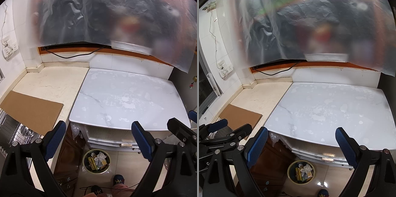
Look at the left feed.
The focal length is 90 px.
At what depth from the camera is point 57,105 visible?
447 millimetres

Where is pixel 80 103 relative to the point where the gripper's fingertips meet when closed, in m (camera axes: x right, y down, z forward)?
(-0.089, -0.005, 0.336)

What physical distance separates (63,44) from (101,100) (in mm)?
505

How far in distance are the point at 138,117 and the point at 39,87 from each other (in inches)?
25.40

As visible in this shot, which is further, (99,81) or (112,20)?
(99,81)

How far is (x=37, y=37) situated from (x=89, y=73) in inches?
19.47

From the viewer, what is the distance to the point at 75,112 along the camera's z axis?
1.403 ft

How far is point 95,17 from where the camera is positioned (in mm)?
365

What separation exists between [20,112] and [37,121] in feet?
0.524

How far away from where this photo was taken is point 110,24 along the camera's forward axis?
1.266ft

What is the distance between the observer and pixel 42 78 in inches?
24.90

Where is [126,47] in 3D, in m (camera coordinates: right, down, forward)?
(0.162, -0.298, 0.474)

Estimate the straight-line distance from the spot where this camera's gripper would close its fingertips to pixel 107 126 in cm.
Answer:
27.0

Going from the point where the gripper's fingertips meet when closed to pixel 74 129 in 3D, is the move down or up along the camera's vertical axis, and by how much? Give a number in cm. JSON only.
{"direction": "down", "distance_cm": 12.4}

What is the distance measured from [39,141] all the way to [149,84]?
2.328 ft

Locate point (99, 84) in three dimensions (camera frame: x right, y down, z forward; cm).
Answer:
(1.0, -9.0, 58.8)

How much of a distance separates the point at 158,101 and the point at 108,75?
396mm

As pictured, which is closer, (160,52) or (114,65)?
(160,52)

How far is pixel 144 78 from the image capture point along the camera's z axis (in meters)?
0.676

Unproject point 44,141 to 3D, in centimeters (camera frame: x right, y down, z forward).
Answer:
(-5.0, 4.0, 6.9)

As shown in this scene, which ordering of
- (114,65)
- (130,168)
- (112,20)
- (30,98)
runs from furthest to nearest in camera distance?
(130,168), (114,65), (30,98), (112,20)

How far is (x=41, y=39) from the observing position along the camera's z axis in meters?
0.455

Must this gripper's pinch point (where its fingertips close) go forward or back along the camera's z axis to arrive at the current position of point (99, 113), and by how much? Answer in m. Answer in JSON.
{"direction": "forward", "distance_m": 0.301}

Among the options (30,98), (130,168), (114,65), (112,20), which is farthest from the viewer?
(130,168)

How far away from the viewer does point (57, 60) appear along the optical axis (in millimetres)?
642

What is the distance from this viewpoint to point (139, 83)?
0.619 metres

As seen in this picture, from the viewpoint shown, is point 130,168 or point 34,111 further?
point 130,168
